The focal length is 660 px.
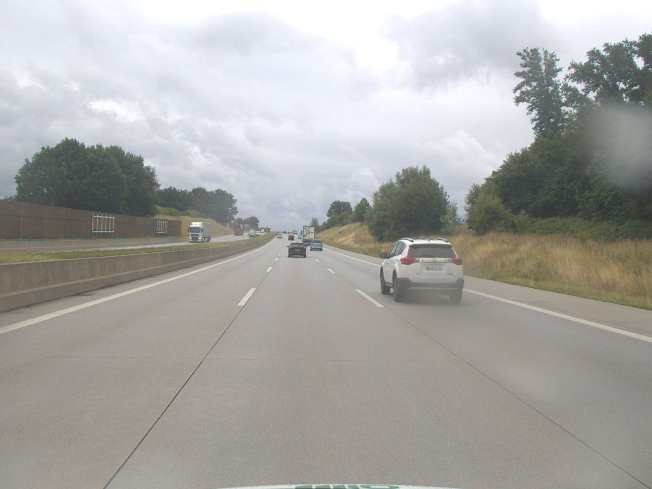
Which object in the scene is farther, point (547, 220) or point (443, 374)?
point (547, 220)

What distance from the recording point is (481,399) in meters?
6.65

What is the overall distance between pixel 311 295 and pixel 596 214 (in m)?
52.9

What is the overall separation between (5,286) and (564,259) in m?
31.7

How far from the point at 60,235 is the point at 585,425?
75.3 metres

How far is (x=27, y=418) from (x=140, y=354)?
330 centimetres

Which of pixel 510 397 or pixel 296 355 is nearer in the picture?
pixel 510 397

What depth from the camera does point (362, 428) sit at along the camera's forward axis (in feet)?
18.1

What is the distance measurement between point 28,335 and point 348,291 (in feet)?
39.3

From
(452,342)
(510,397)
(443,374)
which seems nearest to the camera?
(510,397)

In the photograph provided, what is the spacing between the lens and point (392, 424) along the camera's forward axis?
5.63 metres

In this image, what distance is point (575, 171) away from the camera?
2971 inches

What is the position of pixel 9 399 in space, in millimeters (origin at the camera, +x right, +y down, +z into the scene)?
(-3069, 1428, 6323)

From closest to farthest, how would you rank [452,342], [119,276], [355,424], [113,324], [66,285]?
[355,424]
[452,342]
[113,324]
[66,285]
[119,276]

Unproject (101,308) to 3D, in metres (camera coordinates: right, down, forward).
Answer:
(-5.09, 1.38, 14.85)

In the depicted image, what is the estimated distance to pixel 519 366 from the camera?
8.58 meters

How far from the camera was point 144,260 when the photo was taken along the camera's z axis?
27.8m

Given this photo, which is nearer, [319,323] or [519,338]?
[519,338]

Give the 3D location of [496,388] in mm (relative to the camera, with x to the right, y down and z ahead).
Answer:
(1852, 1497, 7209)

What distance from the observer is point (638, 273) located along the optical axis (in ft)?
96.6

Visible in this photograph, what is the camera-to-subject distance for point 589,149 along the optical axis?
74.2 metres

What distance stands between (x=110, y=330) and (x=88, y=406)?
216 inches

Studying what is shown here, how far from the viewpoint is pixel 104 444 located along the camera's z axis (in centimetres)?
494
